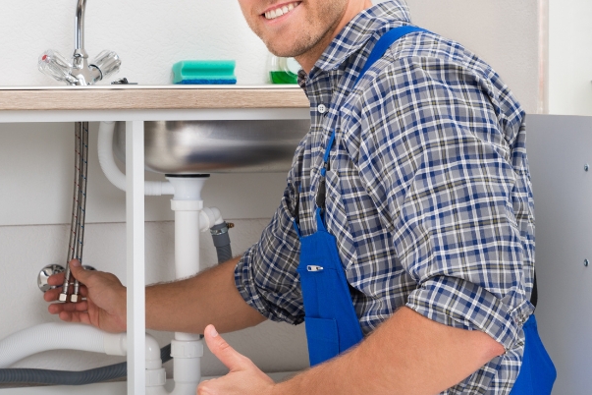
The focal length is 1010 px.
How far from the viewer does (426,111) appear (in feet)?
3.89

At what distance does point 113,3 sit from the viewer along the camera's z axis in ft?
7.30

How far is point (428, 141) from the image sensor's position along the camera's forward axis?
1173 mm

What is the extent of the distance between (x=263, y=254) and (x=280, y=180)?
0.76m

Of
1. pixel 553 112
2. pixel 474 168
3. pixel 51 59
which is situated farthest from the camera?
pixel 51 59

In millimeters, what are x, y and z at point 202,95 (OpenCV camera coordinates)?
(-154, -167, 1664)

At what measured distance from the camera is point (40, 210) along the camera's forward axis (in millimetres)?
2225

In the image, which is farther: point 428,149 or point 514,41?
point 514,41

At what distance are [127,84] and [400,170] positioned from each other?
1058 mm

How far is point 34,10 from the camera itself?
2.18 metres

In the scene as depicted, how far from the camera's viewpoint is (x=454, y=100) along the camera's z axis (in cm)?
119

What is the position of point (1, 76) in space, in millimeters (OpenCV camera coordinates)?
(-634, -261, 2175)

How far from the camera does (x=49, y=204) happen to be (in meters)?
2.23

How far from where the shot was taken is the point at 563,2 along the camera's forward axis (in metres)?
1.73

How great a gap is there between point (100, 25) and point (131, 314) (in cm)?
79

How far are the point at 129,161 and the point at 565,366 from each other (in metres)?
0.77

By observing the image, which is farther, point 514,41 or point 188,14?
point 188,14

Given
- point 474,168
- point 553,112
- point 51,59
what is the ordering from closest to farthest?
1. point 474,168
2. point 553,112
3. point 51,59

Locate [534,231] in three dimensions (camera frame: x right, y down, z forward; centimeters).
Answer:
(34, 5, 146)

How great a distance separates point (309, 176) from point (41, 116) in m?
0.49

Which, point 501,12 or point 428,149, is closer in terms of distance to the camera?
point 428,149

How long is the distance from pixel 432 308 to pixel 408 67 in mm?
291

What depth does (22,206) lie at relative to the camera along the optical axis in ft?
7.27
